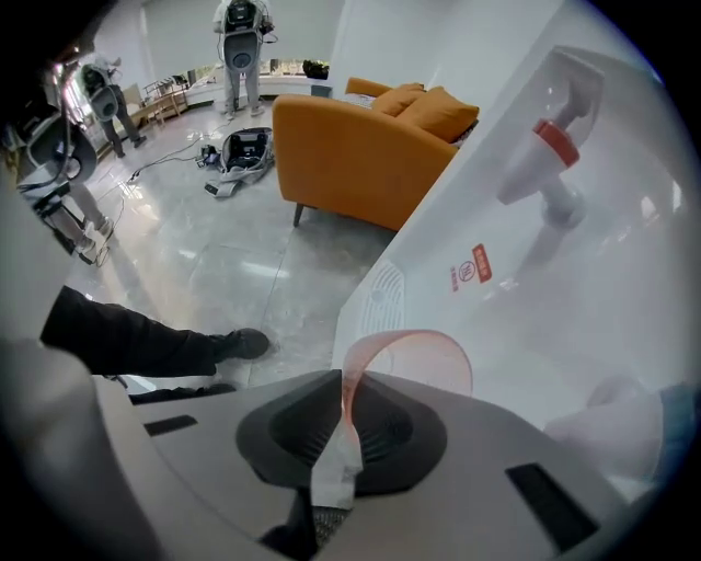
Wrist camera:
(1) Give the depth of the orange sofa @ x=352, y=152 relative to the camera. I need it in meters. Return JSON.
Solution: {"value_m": 0.42}
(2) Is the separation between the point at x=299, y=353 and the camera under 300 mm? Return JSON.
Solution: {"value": false}
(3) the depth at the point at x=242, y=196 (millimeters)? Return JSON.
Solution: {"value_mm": 763}
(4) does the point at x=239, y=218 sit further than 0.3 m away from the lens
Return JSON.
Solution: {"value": true}
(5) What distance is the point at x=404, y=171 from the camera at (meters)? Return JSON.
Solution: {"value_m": 0.44}
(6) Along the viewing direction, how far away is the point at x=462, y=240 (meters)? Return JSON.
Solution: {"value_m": 0.13}
